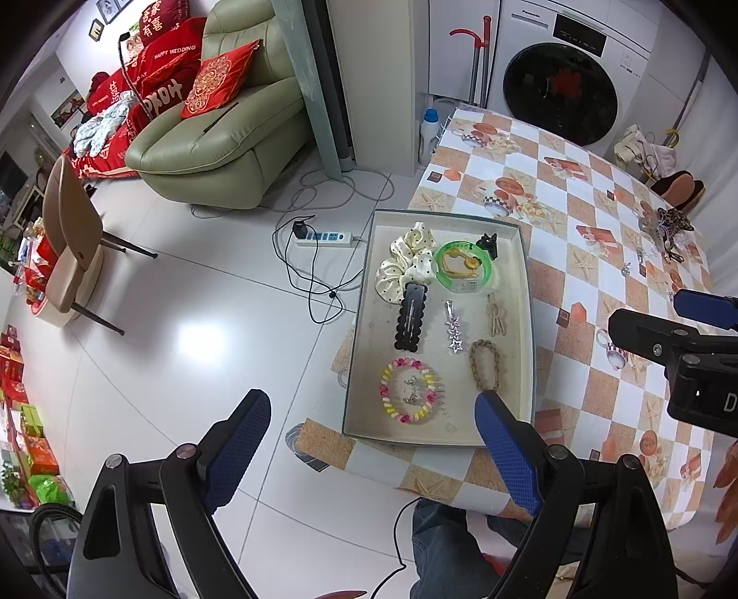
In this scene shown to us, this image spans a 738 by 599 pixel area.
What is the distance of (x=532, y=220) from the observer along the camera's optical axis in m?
0.39

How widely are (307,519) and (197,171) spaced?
1.28 meters

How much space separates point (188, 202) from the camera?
1.06 m

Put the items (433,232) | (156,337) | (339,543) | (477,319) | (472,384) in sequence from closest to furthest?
1. (472,384)
2. (477,319)
3. (433,232)
4. (339,543)
5. (156,337)

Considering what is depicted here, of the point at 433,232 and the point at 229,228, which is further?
the point at 229,228

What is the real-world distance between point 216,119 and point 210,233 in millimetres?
566

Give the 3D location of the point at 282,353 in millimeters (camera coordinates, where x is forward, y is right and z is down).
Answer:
(940, -307, 132)

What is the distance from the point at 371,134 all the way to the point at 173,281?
3.592 ft

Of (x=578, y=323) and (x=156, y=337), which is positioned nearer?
(x=578, y=323)

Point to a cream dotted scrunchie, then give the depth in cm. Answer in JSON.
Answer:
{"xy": [408, 265], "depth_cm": 34.6}

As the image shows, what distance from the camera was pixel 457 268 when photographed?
363 millimetres

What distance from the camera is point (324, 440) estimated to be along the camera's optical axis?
0.30m

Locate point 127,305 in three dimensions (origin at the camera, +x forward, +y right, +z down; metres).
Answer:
(1.079, -1.279, -0.049)

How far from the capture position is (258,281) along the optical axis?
1.04 m

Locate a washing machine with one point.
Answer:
(568, 79)

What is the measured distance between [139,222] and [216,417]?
54.55 inches

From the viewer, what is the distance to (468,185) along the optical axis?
41.9 cm

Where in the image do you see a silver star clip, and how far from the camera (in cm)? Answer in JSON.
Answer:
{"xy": [452, 327], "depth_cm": 32.8}

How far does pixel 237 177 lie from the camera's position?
82.1 centimetres

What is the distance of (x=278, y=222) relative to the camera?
1.13 metres

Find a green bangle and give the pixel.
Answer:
(464, 267)

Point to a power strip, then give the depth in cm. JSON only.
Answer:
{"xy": [323, 237], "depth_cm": 105.2}

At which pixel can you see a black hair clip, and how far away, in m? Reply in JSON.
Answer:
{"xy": [411, 323], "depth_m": 0.332}
